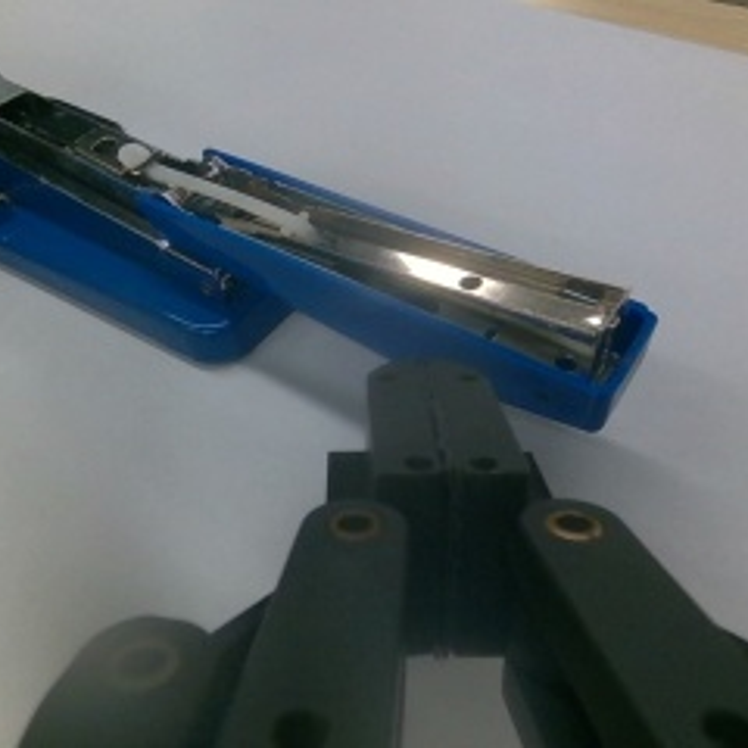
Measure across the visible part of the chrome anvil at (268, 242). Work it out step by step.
True span ≈ 4.4 cm
Endpoints: (226, 358), (292, 180)
Span in the image = √((292 − 226)² + (358 − 180)²) = 190 px
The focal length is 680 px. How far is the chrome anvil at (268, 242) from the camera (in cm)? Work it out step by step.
Distance = focal length × true span / span in the image = 680 × 4.4 / 190 = 15.7 cm
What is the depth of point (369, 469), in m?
0.081
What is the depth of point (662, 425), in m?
0.147
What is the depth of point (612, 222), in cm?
19.2
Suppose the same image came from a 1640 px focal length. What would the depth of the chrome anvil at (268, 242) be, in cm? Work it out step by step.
Distance = focal length × true span / span in the image = 1640 × 4.4 / 190 = 38.0 cm
